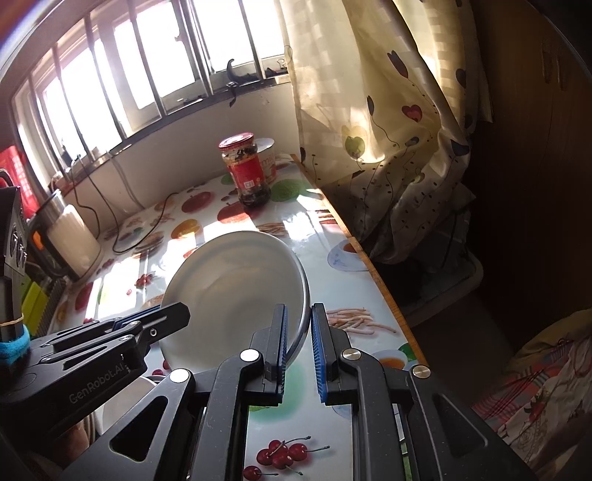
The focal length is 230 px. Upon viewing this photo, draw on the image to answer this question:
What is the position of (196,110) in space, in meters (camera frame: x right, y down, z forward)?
(-0.257, -0.365, 0.465)

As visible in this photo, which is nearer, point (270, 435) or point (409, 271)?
point (270, 435)

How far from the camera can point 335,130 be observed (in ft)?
1.42

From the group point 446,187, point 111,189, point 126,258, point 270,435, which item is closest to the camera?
point 270,435

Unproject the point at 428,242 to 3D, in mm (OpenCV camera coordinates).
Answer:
(351, -22, 528)

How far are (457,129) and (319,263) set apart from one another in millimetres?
358

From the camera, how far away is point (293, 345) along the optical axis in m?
0.11

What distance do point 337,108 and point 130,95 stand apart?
599 millimetres

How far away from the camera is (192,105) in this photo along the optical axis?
0.45 meters

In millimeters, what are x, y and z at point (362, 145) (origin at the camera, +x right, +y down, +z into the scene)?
(134, -211, 405)

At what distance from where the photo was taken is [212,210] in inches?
18.00

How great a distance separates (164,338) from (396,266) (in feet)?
2.01

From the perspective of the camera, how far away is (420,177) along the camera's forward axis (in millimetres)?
402

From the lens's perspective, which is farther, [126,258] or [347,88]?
[126,258]

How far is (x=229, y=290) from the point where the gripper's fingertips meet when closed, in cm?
6.1

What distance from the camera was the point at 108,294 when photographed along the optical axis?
0.34 m

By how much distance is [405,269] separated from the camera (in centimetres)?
60.1

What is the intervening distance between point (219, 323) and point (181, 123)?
560mm

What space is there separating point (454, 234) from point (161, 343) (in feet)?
2.15

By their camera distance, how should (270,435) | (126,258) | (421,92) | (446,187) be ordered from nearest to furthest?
1. (270,435)
2. (421,92)
3. (446,187)
4. (126,258)

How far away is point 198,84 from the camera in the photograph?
0.46 m

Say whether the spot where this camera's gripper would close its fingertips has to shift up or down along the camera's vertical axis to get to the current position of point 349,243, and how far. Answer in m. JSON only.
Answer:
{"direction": "up", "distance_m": 0.048}

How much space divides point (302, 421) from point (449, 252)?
0.56m

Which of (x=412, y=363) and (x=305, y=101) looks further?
(x=305, y=101)

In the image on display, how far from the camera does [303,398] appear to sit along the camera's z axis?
0.18m

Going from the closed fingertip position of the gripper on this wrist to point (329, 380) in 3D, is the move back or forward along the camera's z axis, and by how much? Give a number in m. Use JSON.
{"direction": "back", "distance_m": 0.061}

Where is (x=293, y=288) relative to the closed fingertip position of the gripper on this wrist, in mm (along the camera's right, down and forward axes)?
(-2, -14, 7)
